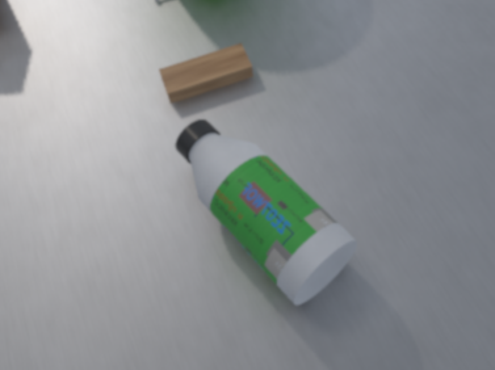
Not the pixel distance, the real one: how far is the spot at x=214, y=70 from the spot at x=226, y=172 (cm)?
12.1 centimetres
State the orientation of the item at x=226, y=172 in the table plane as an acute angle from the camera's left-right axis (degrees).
50°
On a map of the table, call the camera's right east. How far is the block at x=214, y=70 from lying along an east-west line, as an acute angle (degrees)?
20°
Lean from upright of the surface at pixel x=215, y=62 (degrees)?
90°
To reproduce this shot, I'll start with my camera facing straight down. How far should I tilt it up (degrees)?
28°
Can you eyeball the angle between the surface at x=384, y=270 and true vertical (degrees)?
90°
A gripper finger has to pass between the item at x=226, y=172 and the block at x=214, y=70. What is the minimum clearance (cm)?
4.9 centimetres
